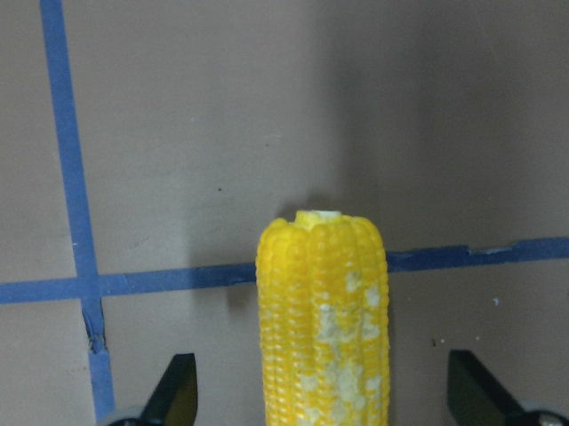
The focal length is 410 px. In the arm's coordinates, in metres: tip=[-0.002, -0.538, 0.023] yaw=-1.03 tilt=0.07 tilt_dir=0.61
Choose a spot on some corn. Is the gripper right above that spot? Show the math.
Corn: pixel (321, 262)
Where the gripper would land: (318, 362)
Gap right in the image ≈ 0.001 m
Gap up in the image ≈ 0.042 m
Image right, in the arm's axes = (cos(yaw), sin(yaw)) = (cos(-1.03), sin(-1.03)) = (0.515, -0.857)
Image up, in the arm's axes = (-sin(yaw), cos(yaw)) = (0.857, 0.515)
Move = gap right · image right + gap up · image up = 0.001 · (0.515, -0.857) + 0.042 · (0.857, 0.515) = (0.037, 0.021) m
New position = tip + move = (-0.002, -0.538) + (0.037, 0.021) = (0.035, -0.517) m
Length of the move = √(0.037² + 0.021²) = 0.043 m
Lined up (within 0.02 m)? 0.043 ≥ 0.02, so no
